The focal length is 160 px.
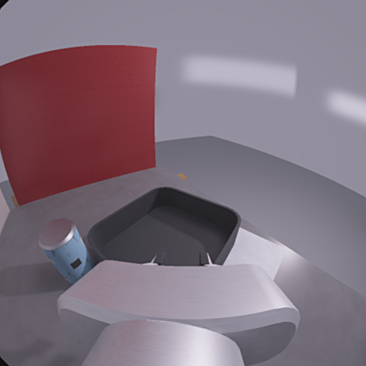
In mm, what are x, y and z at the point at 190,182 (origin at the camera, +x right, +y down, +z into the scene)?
(119, -19, 2657)

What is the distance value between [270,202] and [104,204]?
226.7cm

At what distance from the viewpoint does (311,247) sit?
4.243ft

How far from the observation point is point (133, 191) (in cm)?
52.6

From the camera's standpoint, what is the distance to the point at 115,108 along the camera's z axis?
0.592 meters

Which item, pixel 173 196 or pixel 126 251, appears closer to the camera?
pixel 126 251

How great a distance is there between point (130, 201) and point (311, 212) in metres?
2.498

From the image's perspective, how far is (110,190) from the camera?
526mm

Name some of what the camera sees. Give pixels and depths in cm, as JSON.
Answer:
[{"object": "can", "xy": [65, 250], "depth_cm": 18.4}, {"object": "bin", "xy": [166, 229], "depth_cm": 36.6}]

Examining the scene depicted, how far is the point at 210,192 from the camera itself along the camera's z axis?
236.4 centimetres

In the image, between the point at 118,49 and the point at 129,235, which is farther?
the point at 118,49

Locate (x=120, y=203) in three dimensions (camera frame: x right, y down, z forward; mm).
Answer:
(-189, 60, 461)

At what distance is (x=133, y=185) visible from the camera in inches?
22.17

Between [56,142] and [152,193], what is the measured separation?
1.553ft

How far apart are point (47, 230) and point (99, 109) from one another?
0.531 m

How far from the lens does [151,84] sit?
2.054ft

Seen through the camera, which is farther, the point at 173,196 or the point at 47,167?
the point at 47,167

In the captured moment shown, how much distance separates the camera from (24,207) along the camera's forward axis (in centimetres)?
39.5
